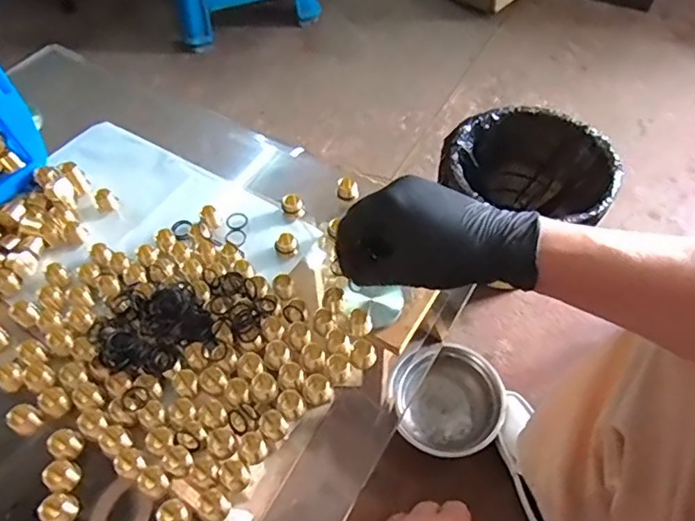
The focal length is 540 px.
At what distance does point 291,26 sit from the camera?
4.918 feet

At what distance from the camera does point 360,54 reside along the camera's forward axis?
1.532 meters

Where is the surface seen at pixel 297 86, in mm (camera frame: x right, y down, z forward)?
(-126, -440, 1380)

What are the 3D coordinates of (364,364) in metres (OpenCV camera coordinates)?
(0.014, 0.081, 0.424)

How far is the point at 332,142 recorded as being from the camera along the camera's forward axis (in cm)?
126.6

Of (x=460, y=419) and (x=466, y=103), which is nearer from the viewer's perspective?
(x=460, y=419)

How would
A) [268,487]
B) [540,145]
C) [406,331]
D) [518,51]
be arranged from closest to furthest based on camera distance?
[406,331], [268,487], [540,145], [518,51]

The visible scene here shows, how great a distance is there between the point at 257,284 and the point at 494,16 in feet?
4.507

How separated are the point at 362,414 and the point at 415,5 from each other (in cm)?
120.4

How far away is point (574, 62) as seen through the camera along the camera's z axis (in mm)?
1454

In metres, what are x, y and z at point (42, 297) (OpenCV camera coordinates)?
(-0.251, 0.030, 0.450)

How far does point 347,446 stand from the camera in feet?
2.829

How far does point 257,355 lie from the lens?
0.423 metres

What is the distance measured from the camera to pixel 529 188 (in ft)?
3.452

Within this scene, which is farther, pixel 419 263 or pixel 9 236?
pixel 9 236

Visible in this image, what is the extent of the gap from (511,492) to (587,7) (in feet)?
4.570

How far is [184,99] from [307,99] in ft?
0.955

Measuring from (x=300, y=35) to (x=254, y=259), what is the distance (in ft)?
3.920

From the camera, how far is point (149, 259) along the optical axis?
1.564 feet

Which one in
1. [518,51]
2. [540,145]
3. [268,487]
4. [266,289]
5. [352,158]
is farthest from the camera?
[518,51]

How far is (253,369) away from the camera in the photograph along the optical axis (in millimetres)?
419

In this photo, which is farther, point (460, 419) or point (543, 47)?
point (543, 47)

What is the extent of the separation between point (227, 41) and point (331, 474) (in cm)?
115.6
